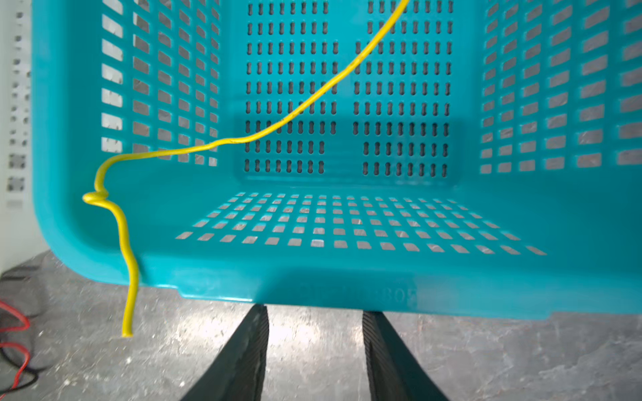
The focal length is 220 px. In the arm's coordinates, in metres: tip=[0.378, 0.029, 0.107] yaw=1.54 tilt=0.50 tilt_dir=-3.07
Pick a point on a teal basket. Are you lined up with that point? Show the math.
Teal basket: at (446, 191)
Where the gripper would land: (322, 262)
Error right in the picture ≈ 0.100 m
Error up in the picture ≈ 0.057 m
Picture right, in the arm's axes = (cos(yaw), sin(yaw)) = (cos(1.54), sin(1.54)) = (0.031, 1.000)
Picture up, in the arm's axes = (-sin(yaw), cos(yaw)) = (-1.000, 0.031)
Move = error right · picture right + error up · picture up = 0.100 · (0.031, 1.000) + 0.057 · (-1.000, 0.031) = (-0.054, 0.102) m
Target = tip + move = (0.378, 0.029) + (-0.054, 0.102) = (0.324, 0.131) m
Distance to move = √((-0.054)² + 0.102²) = 0.115 m
Lined up (within 0.02 m)? 0.115 ≥ 0.02, so no
